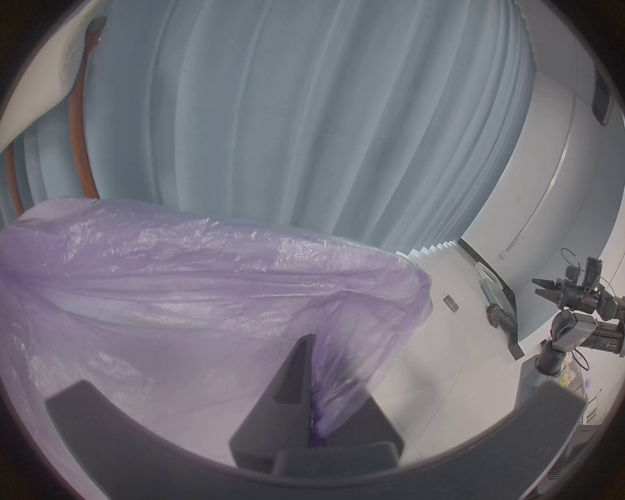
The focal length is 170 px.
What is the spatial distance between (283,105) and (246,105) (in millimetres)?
79

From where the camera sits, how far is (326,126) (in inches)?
13.43

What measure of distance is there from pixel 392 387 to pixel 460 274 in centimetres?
128.5

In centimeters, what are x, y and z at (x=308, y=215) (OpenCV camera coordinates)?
(-1.3, -10.0, 47.7)

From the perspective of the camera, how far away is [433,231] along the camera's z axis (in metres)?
1.102

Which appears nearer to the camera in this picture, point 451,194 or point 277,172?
point 277,172

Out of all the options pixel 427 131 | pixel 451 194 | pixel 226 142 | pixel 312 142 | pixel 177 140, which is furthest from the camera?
pixel 451 194

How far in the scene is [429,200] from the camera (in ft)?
2.485

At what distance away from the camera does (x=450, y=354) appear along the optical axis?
0.593 m

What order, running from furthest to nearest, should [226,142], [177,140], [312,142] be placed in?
[312,142], [226,142], [177,140]

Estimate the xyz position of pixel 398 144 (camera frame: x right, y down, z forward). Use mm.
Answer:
(258, -320, 423)

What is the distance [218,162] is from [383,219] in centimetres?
66.8

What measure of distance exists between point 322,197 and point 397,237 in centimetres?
63.2

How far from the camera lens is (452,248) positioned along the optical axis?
156.9cm

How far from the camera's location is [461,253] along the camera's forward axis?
1.550m

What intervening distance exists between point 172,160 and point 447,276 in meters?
1.612

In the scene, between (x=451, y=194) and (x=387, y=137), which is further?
(x=451, y=194)

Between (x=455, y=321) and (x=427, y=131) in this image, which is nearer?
(x=427, y=131)

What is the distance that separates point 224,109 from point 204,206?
0.200 meters

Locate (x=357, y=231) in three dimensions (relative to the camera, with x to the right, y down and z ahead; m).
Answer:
(0.170, -0.071, 0.622)

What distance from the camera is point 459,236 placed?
5.447 feet

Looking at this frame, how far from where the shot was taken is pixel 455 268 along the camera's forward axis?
1246mm

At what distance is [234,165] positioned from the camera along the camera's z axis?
0.319 meters
